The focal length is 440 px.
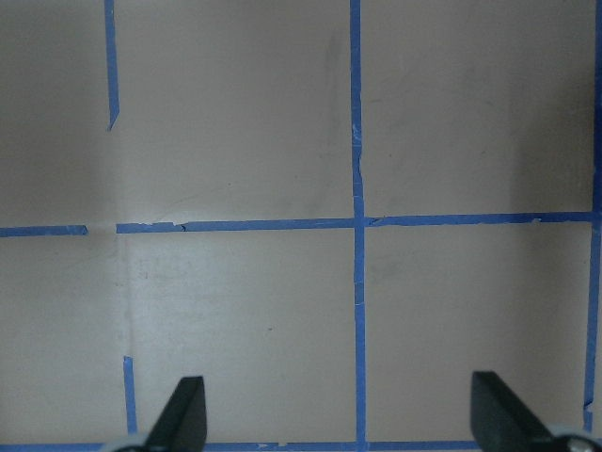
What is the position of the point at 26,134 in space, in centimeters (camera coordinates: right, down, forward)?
(-28.3, -9.4, 44.7)

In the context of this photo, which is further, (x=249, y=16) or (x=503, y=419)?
(x=249, y=16)

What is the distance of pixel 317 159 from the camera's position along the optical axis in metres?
0.440

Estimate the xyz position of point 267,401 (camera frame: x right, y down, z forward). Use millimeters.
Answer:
(-38, 187, 466)

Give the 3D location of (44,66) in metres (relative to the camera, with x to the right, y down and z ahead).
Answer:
(-0.261, -0.161, 0.439)

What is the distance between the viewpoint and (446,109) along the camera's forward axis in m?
0.431

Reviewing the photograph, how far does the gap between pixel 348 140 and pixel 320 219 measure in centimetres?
8.4

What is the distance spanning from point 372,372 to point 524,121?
0.295 metres

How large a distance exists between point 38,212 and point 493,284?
0.476 meters

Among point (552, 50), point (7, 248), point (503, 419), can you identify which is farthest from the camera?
point (7, 248)

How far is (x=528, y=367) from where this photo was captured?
0.454 metres

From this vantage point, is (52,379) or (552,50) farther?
(52,379)

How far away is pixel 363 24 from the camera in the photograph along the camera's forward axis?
42.6 cm

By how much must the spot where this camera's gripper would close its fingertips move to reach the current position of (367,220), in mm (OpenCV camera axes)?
(54, -63, 284)

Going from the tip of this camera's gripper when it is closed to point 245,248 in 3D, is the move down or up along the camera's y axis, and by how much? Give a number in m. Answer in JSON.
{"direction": "up", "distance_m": 0.035}

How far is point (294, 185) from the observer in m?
0.443

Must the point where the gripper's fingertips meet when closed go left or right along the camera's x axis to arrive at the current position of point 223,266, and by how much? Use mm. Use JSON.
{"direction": "left", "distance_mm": 94}

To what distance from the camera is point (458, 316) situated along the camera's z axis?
1.479 feet

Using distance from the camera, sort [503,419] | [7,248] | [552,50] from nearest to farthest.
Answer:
[503,419], [552,50], [7,248]

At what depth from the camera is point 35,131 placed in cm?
44.6

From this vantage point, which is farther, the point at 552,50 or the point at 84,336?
the point at 84,336

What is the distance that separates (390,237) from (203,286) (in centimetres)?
20.0

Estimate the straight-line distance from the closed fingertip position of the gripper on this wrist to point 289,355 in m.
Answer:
0.311

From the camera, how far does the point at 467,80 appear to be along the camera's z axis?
1.404 feet

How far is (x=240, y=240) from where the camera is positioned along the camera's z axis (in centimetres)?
45.0

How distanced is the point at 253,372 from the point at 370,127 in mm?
281

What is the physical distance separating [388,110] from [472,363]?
0.274 meters
